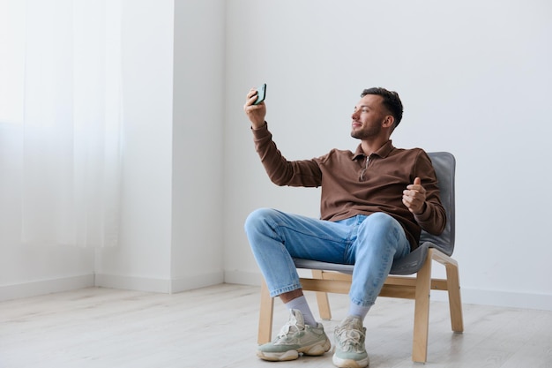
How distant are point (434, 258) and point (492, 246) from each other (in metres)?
1.16

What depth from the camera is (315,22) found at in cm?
368

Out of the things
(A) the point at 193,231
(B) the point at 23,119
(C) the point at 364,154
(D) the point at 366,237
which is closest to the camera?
(D) the point at 366,237

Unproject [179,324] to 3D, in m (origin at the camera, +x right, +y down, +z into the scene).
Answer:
(-0.37, 0.54, 2.63)

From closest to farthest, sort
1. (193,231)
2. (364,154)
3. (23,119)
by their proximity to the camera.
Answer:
1. (364,154)
2. (23,119)
3. (193,231)

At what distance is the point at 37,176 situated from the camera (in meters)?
3.19

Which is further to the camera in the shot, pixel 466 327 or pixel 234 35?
pixel 234 35

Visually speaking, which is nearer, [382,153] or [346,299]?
[382,153]

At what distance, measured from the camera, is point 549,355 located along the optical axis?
2.16 m

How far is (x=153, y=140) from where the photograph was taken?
3520mm

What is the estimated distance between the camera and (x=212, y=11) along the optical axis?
12.5 ft

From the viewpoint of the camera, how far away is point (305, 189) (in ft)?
12.1

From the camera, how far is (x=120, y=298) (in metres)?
3.25

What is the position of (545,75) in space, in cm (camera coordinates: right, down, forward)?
(123, -49, 314)

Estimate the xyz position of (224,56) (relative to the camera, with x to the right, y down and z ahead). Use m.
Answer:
(-0.29, -0.73, 3.93)

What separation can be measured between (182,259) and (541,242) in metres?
1.75

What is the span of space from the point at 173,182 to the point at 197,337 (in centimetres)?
126

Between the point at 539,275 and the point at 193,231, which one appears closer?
the point at 539,275

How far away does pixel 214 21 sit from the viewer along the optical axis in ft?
12.6

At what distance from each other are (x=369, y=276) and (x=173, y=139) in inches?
69.4

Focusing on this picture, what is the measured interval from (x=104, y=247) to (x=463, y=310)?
1817mm

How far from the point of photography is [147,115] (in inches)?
139

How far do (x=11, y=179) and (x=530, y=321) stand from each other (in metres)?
2.35
